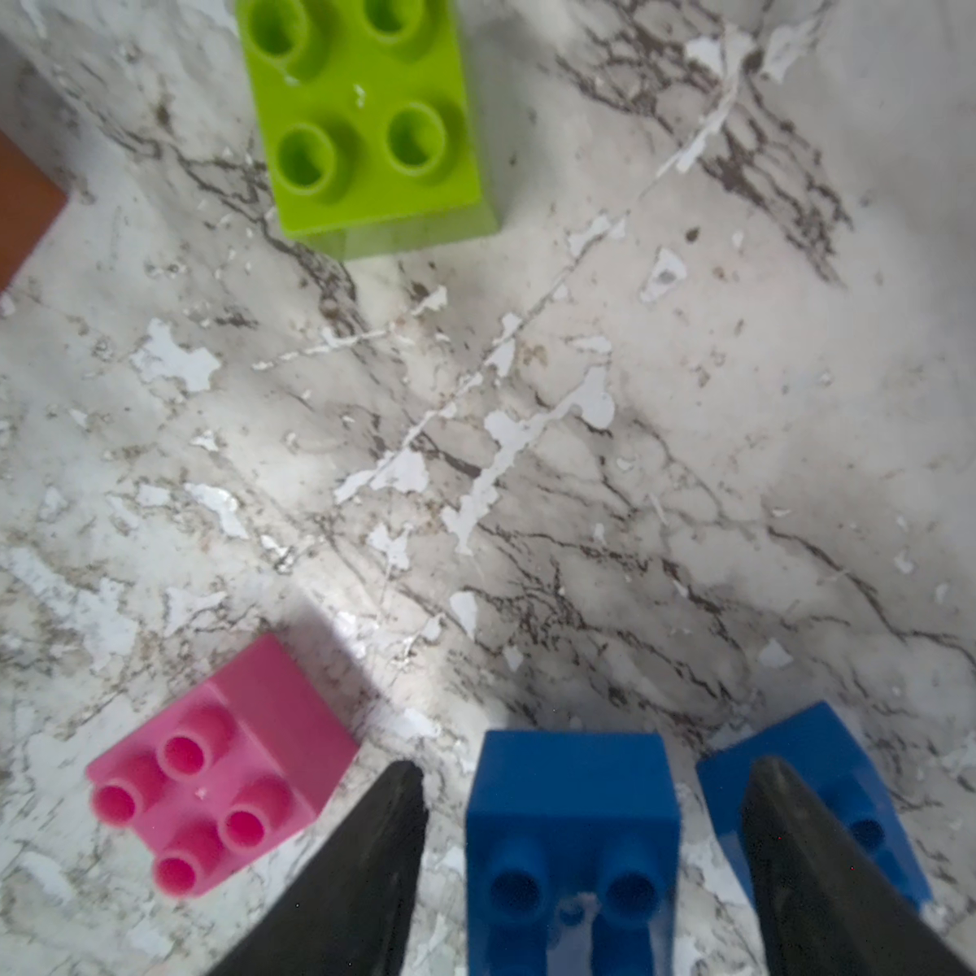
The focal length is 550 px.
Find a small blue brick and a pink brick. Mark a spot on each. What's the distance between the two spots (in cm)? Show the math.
Small blue brick: at (808, 740), depth ≈ 10.9 cm
Pink brick: at (228, 770), depth ≈ 10.1 cm
Offset in the image plane ≈ 11.0 cm
Depth offset = 10.9 - 10.1 = 0.8 cm
Total distance = √(offset in the image plane² + depth offset²) = √(11.0² + 0.8²) = 11.0 cm
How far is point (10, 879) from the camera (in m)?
0.127
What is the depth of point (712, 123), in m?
0.099
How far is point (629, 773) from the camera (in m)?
0.086
